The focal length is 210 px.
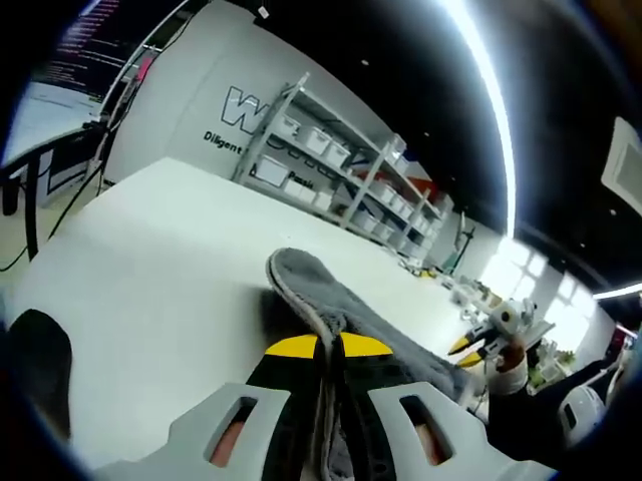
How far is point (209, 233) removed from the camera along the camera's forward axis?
346mm

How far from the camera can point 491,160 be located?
102.48 inches

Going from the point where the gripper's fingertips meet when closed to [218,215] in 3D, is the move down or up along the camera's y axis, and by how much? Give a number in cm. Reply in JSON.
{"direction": "up", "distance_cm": 10.7}

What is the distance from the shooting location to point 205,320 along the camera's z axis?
0.17m

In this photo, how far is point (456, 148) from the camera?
9.757 ft

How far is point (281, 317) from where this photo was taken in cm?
24.8

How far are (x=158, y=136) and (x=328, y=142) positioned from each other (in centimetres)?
220.8

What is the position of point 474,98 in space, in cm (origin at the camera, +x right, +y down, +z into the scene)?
(188.1, -176.6, 170.0)

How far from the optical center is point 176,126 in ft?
6.18

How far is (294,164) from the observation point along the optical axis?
2.97 meters

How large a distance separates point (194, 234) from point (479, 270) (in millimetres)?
6115

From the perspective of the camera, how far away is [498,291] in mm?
3972

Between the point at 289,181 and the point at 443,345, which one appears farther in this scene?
the point at 289,181

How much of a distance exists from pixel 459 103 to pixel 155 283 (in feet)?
10.73

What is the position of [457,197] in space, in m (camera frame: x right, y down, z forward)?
(3.473, -1.092, 4.684)

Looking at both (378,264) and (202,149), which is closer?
(378,264)

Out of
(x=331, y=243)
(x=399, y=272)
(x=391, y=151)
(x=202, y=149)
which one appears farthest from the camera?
(x=391, y=151)

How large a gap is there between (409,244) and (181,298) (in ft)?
15.88

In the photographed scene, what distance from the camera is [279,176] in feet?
8.55

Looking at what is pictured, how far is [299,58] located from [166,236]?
10.631 feet

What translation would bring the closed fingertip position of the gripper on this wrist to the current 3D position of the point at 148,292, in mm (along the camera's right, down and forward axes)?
(-170, 1, 26)

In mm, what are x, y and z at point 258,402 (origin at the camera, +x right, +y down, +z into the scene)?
(-25, 60, 59)

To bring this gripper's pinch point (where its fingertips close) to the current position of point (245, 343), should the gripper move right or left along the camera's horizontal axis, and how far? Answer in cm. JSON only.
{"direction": "left", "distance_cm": 7.4}

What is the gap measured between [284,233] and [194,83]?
2688mm

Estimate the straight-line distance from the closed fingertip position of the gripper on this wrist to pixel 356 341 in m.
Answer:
0.03

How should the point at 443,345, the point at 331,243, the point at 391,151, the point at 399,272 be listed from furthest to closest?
the point at 391,151 > the point at 399,272 > the point at 331,243 > the point at 443,345
